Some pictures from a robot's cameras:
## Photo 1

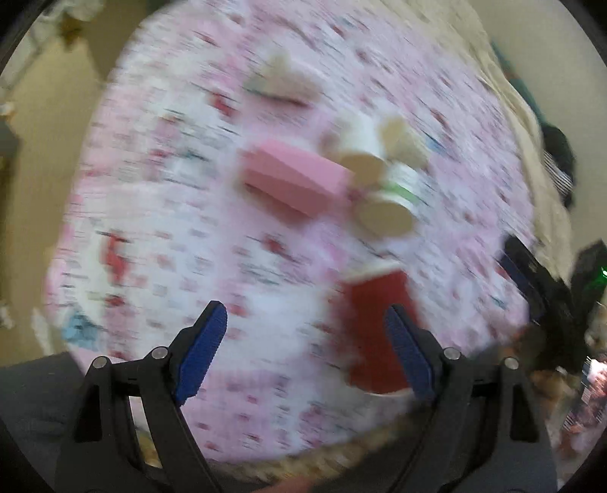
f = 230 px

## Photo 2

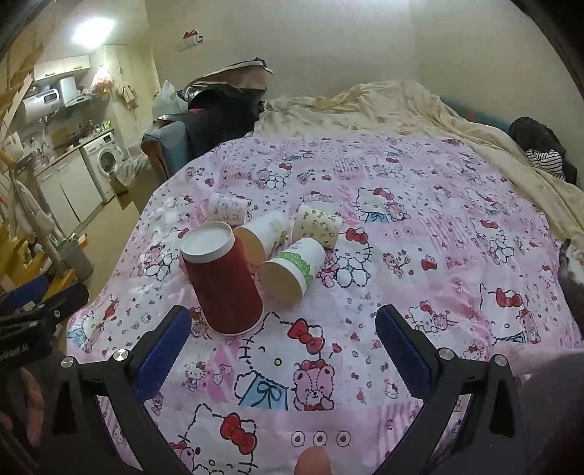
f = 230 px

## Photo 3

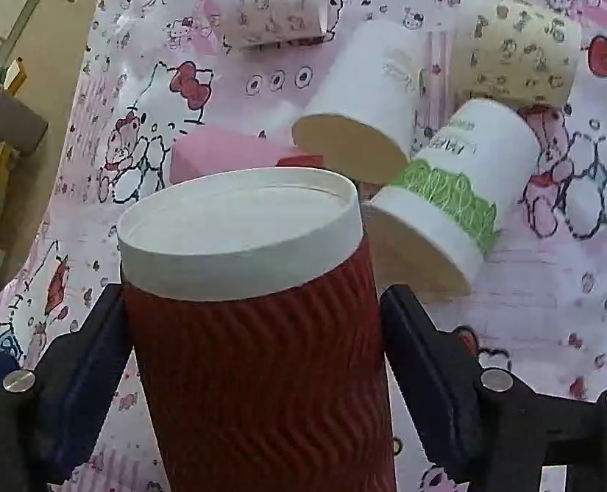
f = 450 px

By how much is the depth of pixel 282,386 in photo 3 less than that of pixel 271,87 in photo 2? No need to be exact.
126 centimetres
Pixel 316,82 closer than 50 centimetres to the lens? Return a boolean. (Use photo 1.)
true
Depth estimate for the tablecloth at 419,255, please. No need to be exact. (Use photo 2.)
32 centimetres
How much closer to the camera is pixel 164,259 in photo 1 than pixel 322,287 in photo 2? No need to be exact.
13 centimetres
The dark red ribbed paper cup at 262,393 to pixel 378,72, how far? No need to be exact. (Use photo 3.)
18 centimetres
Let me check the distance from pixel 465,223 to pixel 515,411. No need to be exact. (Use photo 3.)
12 centimetres
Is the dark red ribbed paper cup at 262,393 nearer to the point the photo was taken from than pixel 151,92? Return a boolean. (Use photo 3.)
true
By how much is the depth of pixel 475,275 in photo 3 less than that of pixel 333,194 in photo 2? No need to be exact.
31 centimetres
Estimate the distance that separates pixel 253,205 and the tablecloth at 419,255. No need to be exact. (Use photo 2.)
36 centimetres
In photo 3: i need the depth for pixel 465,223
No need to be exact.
19 centimetres
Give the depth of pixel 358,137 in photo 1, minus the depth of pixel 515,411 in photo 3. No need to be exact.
16 centimetres
